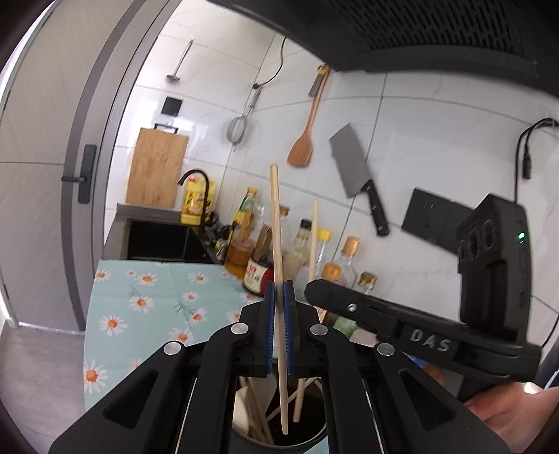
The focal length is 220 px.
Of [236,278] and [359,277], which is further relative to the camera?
[236,278]

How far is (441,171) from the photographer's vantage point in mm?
318

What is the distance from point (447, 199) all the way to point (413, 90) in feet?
0.895

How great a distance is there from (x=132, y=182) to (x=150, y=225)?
0.736 ft

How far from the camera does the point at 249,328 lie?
0.079 meters

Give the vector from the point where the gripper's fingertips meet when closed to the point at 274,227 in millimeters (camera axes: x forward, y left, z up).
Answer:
(7, 4, 38)

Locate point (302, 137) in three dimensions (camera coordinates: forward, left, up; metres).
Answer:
(0.623, -0.066, 0.298)

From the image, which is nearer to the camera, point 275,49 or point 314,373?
point 314,373

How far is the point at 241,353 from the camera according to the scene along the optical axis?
0.070m

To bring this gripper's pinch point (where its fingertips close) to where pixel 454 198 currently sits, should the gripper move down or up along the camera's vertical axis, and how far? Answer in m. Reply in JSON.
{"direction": "up", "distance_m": 0.098}

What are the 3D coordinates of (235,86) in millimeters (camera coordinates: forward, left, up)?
(918, 237, 764)

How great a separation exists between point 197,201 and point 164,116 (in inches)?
18.15

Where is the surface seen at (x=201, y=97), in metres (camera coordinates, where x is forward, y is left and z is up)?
(0.854, 0.387, 0.664)

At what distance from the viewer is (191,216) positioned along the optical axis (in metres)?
0.994

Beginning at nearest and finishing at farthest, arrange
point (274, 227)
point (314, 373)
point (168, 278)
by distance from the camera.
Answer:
point (314, 373), point (274, 227), point (168, 278)

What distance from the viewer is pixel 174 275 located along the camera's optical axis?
55.0 cm

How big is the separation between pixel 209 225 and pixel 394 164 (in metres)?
0.825

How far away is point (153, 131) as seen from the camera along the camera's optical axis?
0.783 meters

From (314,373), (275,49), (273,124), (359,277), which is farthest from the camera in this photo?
(275,49)

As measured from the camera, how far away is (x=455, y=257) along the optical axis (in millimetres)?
292

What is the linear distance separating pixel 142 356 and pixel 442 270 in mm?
553

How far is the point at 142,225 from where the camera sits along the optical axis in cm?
83.9

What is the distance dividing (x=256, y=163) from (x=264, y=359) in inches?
33.20

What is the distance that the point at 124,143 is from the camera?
0.736 meters

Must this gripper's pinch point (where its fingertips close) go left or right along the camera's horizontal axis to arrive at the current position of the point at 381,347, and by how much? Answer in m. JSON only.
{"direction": "right", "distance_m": 0.036}

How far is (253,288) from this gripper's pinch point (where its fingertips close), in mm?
479
